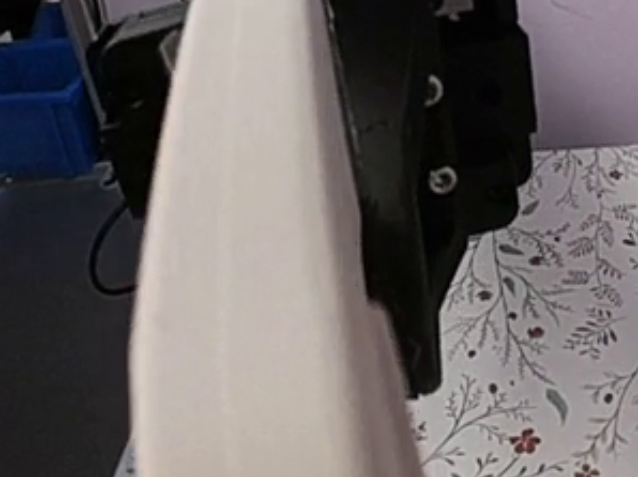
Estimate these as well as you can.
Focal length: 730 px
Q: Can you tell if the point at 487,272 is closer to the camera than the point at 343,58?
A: Nope.
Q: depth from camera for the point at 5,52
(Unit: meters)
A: 0.915 metres.
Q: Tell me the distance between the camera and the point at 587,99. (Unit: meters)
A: 0.722 metres.
